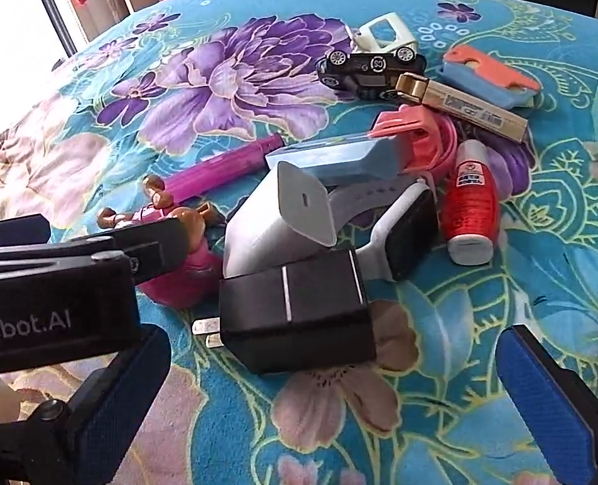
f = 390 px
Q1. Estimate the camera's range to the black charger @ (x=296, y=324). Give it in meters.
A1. 0.123 m

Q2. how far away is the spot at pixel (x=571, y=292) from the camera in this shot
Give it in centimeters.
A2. 14.3 cm

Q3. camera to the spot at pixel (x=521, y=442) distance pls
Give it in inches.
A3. 4.5 in

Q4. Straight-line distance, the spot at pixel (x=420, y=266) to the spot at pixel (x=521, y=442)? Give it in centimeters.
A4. 9.1 cm

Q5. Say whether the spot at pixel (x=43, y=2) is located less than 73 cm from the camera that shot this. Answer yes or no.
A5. no

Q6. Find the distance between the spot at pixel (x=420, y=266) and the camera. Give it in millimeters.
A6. 170 mm

